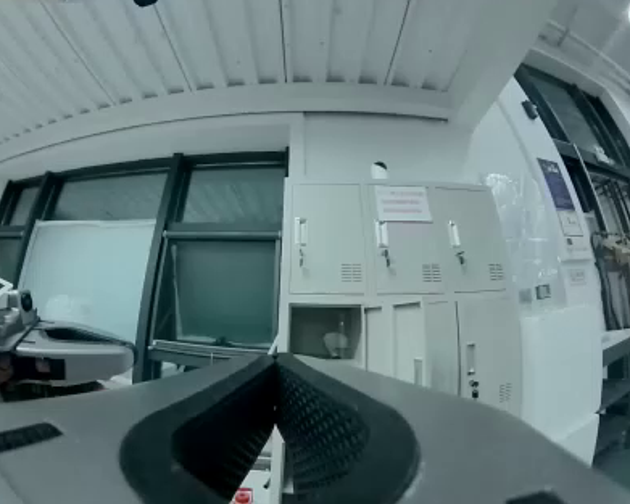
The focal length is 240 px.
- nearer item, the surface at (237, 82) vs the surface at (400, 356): the surface at (400, 356)
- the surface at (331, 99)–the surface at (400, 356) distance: 161 cm
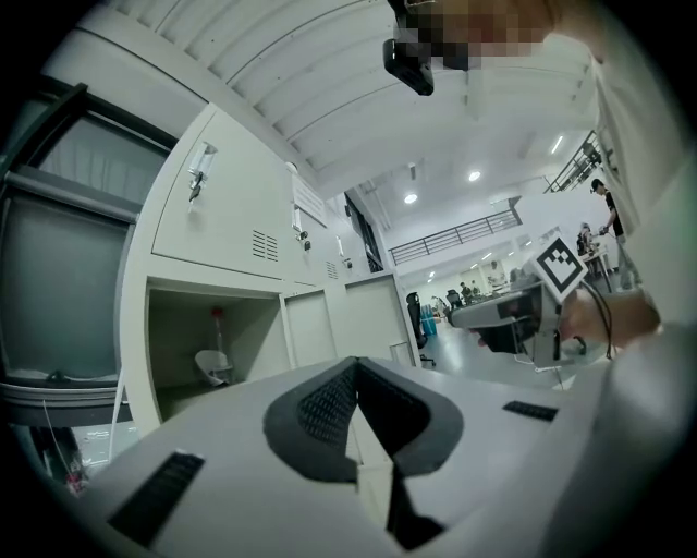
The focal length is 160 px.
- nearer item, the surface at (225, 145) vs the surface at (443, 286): the surface at (225, 145)
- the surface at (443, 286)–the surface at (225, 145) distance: 648 cm
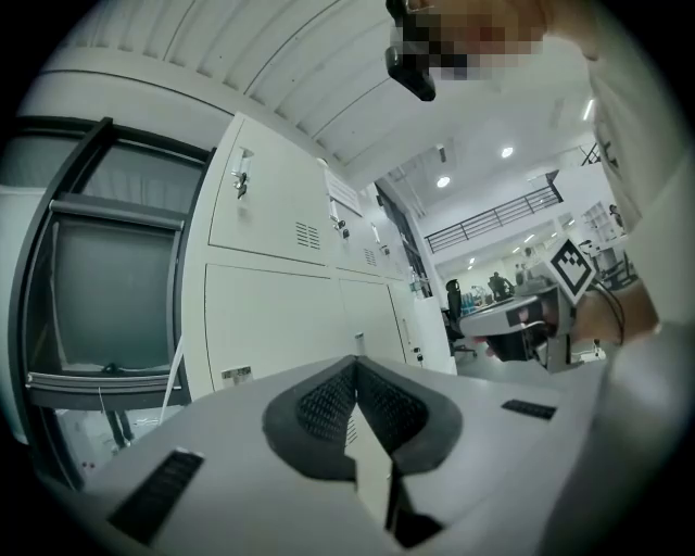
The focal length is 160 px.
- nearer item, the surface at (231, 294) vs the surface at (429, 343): the surface at (231, 294)
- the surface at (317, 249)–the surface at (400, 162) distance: 163 cm
